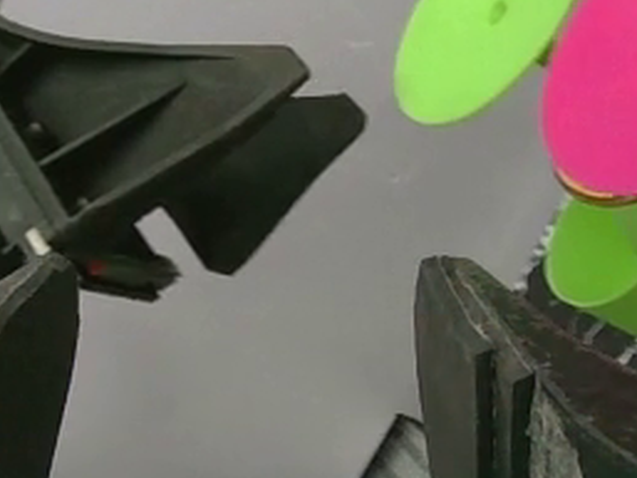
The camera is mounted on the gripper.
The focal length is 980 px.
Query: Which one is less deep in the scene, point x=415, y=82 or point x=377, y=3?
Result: point x=415, y=82
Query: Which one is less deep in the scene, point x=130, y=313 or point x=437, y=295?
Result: point x=437, y=295
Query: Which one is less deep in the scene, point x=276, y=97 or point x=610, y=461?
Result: point x=610, y=461
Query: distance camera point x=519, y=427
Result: approx. 0.090 m
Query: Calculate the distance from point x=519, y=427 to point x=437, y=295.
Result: approx. 0.042 m
